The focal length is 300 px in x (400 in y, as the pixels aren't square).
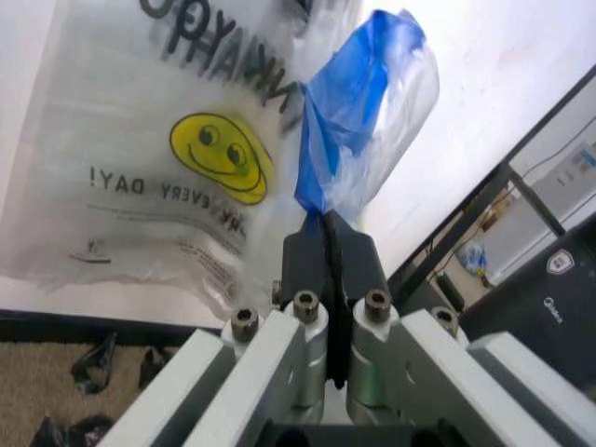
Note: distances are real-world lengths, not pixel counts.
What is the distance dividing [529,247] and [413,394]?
9.367ft

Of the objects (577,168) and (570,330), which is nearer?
(570,330)

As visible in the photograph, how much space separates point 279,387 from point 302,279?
3.4cm

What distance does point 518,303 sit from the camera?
65.3cm

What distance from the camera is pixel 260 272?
41.4 centimetres

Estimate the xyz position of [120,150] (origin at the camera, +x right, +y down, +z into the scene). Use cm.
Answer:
(-15.9, -5.0, 26.7)

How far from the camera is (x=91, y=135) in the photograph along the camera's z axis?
0.801 ft

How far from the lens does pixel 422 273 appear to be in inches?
46.43

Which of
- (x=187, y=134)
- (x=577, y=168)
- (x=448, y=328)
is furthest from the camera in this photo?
(x=577, y=168)

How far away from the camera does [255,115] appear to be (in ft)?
1.048

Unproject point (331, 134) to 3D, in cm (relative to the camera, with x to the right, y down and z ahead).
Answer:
(1.6, -3.1, 13.7)

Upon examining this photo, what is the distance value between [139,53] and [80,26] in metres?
0.039

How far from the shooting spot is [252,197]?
36.6 cm

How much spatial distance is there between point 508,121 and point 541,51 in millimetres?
95

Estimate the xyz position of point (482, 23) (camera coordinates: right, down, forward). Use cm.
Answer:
(23.7, -19.5, 38.5)

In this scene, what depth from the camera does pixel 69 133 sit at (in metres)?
0.233

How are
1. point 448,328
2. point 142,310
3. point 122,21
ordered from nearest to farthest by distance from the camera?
point 448,328, point 122,21, point 142,310

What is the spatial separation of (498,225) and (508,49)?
2559 millimetres

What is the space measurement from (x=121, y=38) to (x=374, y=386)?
24.0cm

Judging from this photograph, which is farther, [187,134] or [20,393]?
[20,393]

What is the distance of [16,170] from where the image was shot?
0.760ft

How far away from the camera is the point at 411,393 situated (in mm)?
76

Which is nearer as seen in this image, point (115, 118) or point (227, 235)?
point (115, 118)
